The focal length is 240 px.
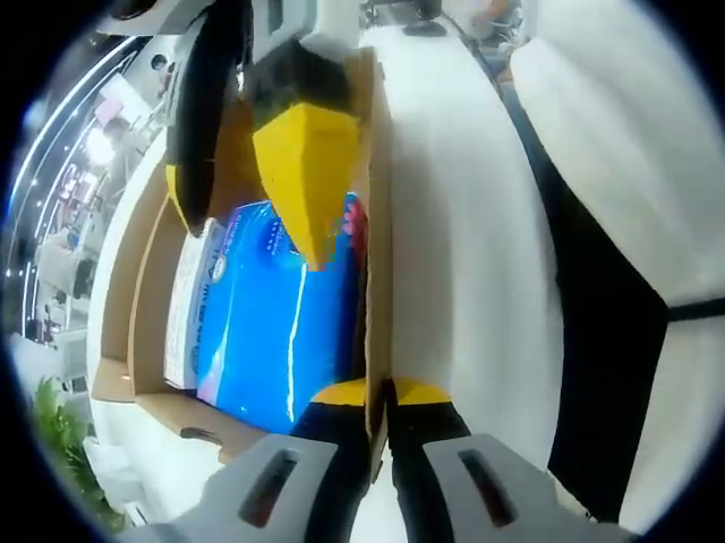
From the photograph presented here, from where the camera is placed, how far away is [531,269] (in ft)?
0.483

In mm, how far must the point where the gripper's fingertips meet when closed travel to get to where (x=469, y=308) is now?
75

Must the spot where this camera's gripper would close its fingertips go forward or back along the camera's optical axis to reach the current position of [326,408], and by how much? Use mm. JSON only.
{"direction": "back", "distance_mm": 49}

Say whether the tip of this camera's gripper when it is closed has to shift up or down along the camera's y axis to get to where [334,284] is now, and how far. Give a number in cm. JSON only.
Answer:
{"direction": "up", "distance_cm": 4.6}

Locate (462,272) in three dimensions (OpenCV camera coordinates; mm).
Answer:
(60, -2, 158)

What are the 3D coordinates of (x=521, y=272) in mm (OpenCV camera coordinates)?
(104, -2, 148)

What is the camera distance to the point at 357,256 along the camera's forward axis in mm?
122

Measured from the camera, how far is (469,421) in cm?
12.5

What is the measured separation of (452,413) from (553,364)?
0.110 m

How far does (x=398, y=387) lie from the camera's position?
9.0cm

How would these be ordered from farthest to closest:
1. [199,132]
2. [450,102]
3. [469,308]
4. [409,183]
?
[450,102]
[409,183]
[469,308]
[199,132]

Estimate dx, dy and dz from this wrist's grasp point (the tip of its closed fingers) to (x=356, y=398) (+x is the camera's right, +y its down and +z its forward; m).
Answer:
(-0.005, -0.004, -0.042)

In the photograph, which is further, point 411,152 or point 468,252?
point 411,152

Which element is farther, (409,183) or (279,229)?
(409,183)

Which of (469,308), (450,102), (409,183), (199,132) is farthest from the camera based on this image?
(450,102)

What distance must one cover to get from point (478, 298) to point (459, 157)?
0.127 metres

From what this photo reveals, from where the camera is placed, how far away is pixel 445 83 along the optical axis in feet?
0.758

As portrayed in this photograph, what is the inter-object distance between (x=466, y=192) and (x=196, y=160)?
189 mm

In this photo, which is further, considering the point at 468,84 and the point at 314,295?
the point at 468,84

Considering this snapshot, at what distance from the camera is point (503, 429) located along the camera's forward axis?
0.387 feet

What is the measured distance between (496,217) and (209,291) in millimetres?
208

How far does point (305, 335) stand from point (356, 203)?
75 mm

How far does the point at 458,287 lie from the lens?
0.155m

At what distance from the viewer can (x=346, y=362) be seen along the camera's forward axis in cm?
10.4

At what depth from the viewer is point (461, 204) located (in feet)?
0.569

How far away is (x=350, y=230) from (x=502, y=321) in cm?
11.3

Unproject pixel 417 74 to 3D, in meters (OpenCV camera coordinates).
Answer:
(0.060, -0.287, 0.248)
